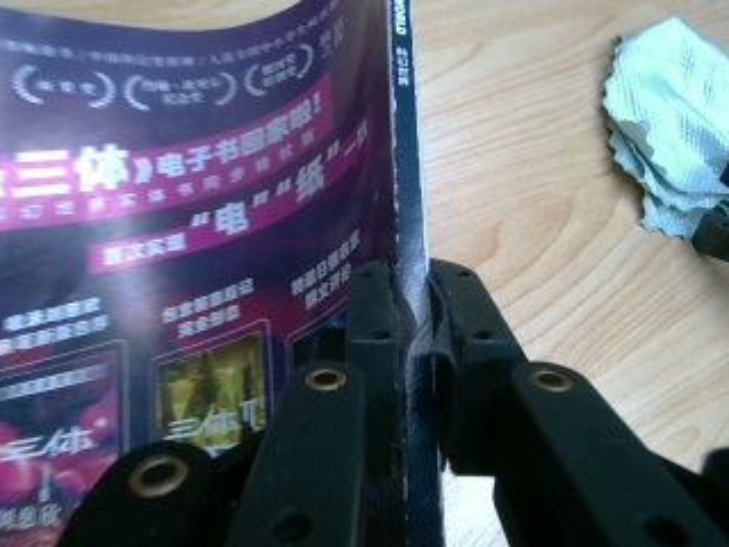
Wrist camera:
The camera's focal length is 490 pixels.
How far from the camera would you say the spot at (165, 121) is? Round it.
19 cm
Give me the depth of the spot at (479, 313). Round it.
8 cm
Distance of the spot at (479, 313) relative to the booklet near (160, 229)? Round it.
13 cm
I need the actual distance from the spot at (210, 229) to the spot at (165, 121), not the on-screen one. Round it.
5 cm
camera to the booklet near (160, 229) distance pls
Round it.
18 cm
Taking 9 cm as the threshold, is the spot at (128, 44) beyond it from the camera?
yes
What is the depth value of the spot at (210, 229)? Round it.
18 cm
